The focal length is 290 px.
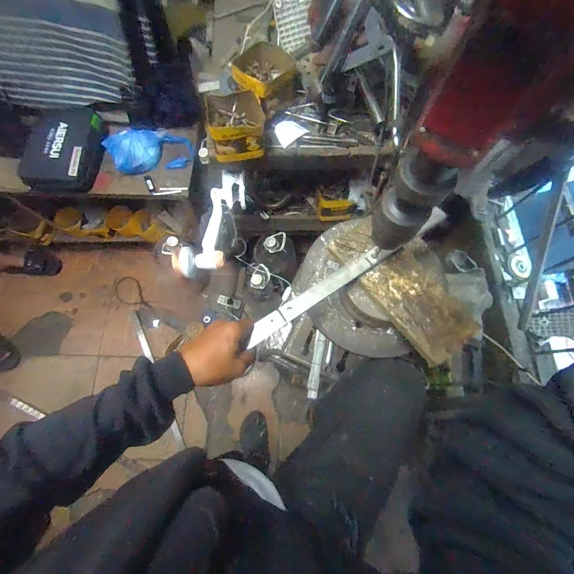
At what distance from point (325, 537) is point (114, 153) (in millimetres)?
1210

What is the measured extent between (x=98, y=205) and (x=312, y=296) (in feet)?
3.912

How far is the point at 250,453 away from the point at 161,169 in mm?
1111

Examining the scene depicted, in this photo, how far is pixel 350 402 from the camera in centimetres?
44.7

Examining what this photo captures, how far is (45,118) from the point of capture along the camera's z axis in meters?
1.051

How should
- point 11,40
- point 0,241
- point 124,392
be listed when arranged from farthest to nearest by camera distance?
point 0,241
point 11,40
point 124,392

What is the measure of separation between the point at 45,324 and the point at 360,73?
151.0cm

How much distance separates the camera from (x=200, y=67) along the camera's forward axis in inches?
45.36

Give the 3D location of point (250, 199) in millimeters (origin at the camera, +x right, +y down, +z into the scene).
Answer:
(-134, -322, 1086)

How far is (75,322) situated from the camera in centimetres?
131.8

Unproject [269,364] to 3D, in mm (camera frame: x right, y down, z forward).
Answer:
(-76, 345, 1308)

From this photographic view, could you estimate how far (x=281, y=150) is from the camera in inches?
28.36

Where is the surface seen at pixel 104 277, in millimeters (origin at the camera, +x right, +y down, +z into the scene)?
(-862, -43, 1389)

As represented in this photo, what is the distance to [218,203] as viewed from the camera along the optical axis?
0.801 m

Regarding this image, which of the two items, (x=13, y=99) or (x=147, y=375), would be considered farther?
(x=13, y=99)

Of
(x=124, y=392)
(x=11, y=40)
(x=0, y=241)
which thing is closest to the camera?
(x=124, y=392)

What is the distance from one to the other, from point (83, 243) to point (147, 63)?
0.769 m

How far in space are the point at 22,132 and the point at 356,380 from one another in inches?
53.32

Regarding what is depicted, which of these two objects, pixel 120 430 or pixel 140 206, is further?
pixel 140 206

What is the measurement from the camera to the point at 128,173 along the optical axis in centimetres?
105.1

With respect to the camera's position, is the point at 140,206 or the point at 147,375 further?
the point at 140,206

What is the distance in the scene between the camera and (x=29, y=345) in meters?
1.252

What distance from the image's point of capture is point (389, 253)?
442 mm
